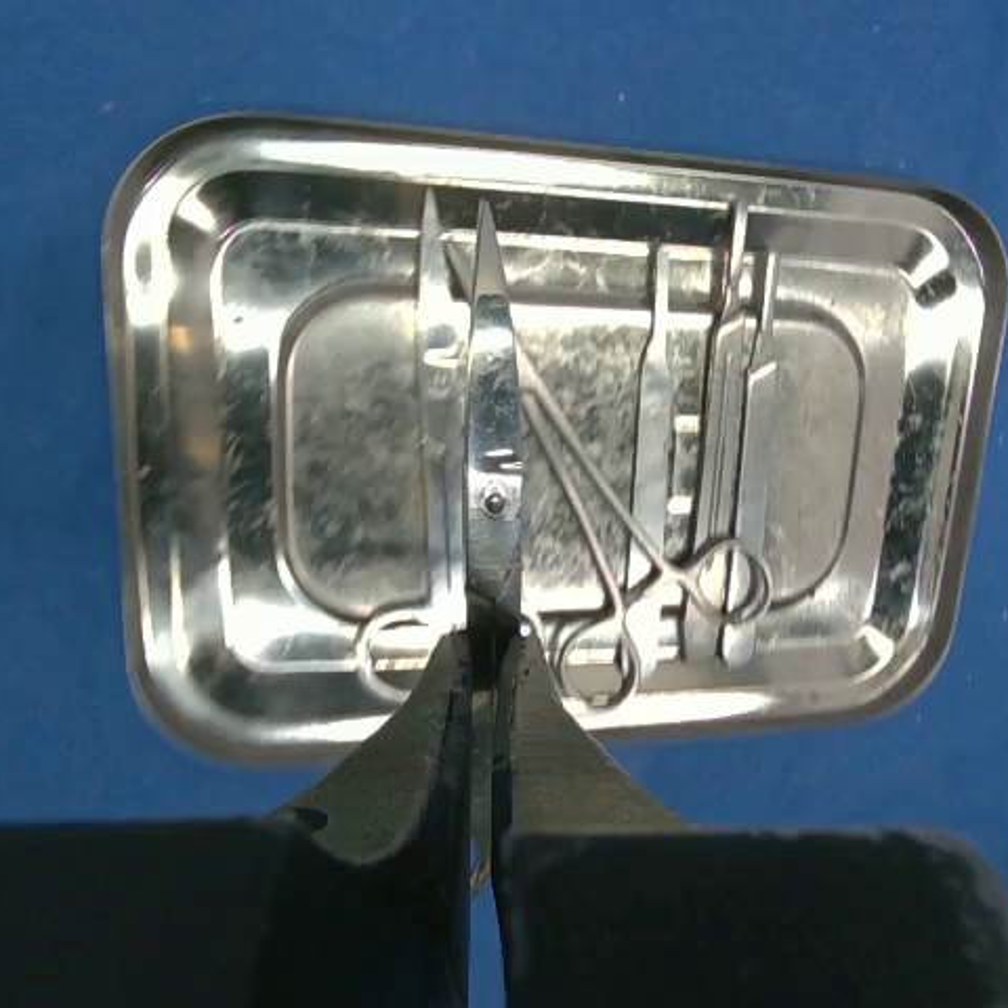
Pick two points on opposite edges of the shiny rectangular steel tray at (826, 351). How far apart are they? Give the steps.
True size ≈ 25.2 cm
Edges: (118, 438), (983, 438)
Size in pixels = 983 - 118 = 865 px
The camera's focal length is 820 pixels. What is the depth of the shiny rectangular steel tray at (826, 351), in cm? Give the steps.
Distance = focal length · true size / size in pixels = 820 · 25.2 / 865 = 23.9 cm
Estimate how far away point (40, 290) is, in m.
0.192
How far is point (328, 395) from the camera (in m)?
0.213
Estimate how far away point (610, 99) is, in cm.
21.3
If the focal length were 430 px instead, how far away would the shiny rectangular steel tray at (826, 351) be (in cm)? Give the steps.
Distance = focal length · true size / size in pixels = 430 · 25.2 / 865 = 12.5 cm
